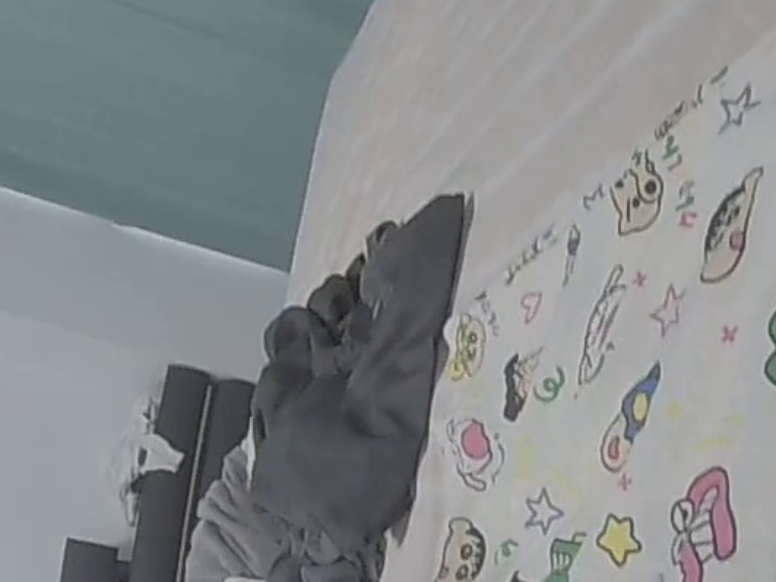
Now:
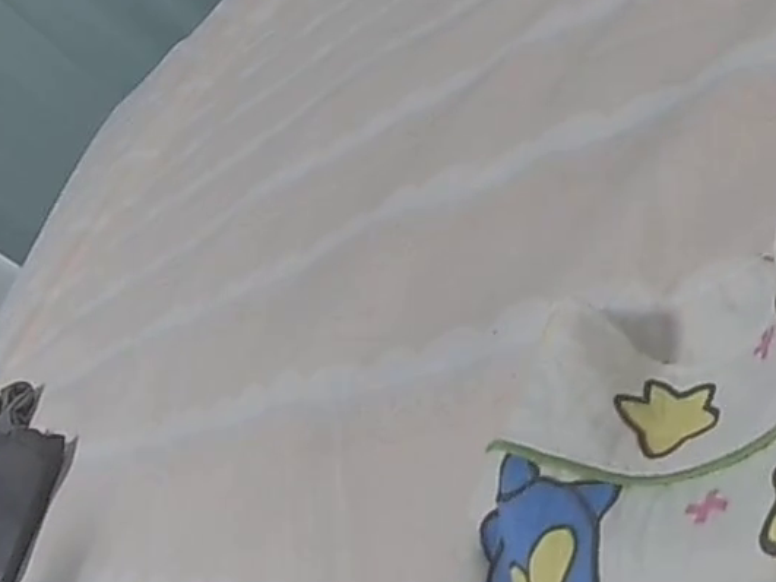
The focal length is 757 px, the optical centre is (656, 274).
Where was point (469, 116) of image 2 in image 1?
out of view
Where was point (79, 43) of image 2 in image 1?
[274, 45]
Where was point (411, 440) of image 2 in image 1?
out of view
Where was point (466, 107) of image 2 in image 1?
out of view
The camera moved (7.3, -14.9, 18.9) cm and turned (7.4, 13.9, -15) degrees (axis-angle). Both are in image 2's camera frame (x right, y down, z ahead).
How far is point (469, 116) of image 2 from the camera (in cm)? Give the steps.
Match in image 1: out of view, so can't triangulate
Depth by eye ≈ 30.7 cm
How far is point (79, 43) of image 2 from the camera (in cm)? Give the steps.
Match in image 1: (274, 45)
Lens distortion: too large to triangulate
Depth by eye ≈ 149.9 cm
